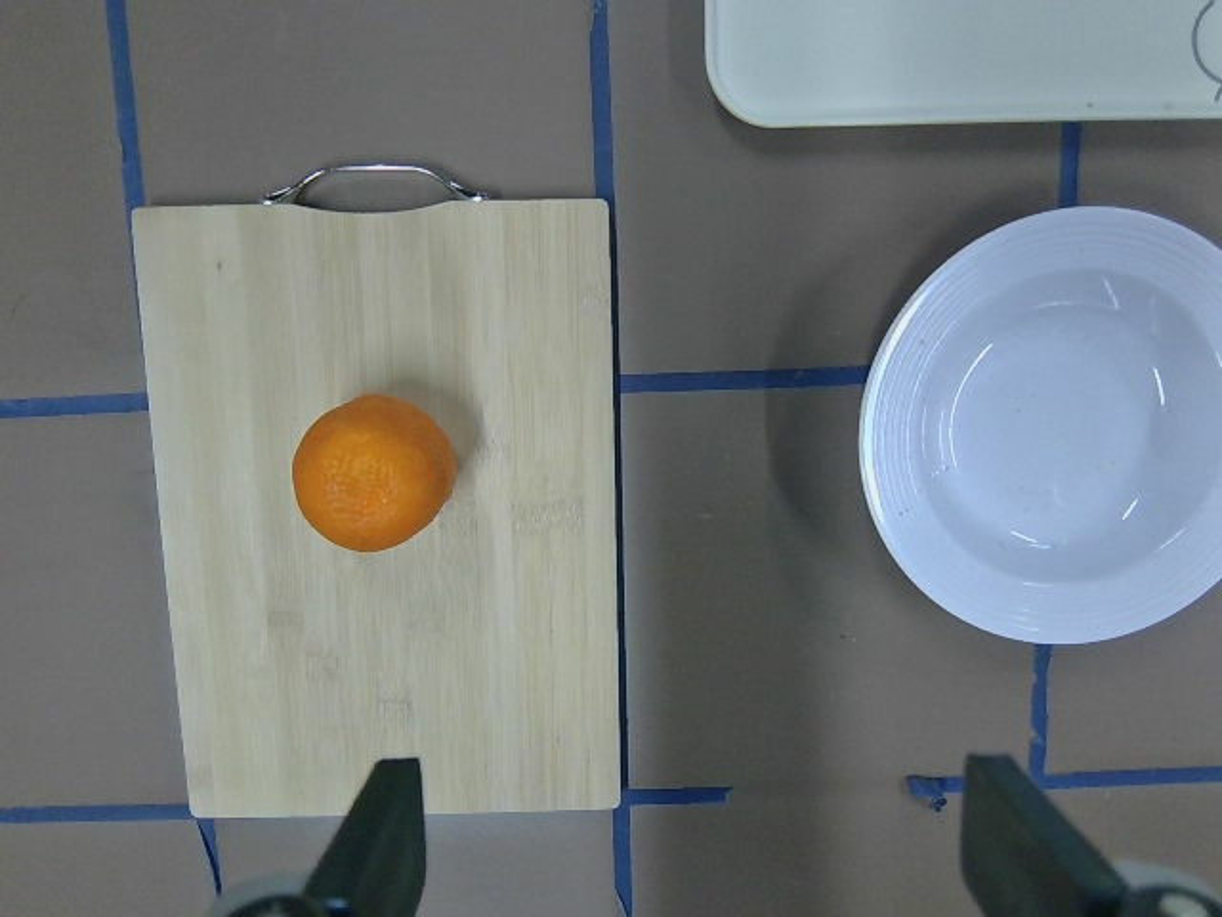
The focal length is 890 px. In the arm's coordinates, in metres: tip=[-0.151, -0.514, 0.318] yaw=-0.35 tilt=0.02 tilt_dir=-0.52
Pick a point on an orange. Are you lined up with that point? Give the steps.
Orange: at (375, 467)
Going straight down, the gripper lands at: (633, 498)
Error right in the picture ≈ -0.119 m
Error up in the picture ≈ 0.030 m
Picture right, in the arm's axes = (cos(yaw), sin(yaw)) = (cos(-0.35), sin(-0.35)) = (0.939, -0.343)
Picture up, in the arm's axes = (-sin(yaw), cos(yaw)) = (0.343, 0.939)
Move = error right × picture right + error up × picture up = -0.119 × (0.939, -0.343) + 0.030 × (0.343, 0.939) = (-0.101, 0.069) m
Goal = tip + move = (-0.151, -0.514) + (-0.101, 0.069) = (-0.252, -0.445) m
Distance to move = √((-0.101)² + 0.069²) = 0.122 m
Lined up (within 0.02 m)? 0.122 ≥ 0.02, so no
